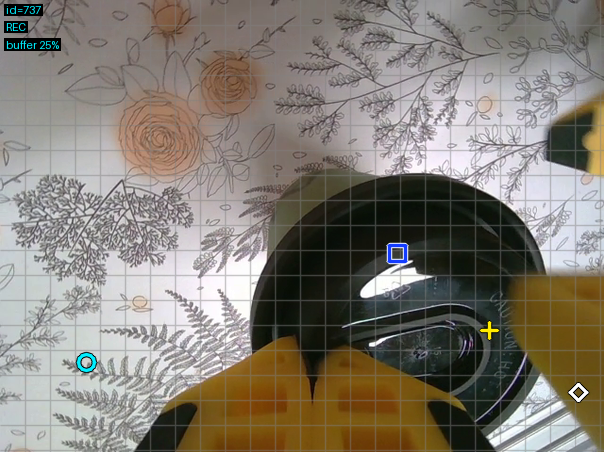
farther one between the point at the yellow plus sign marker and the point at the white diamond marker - The point at the yellow plus sign marker
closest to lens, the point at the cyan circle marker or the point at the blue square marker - The point at the blue square marker
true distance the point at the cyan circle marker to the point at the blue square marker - 8 inches
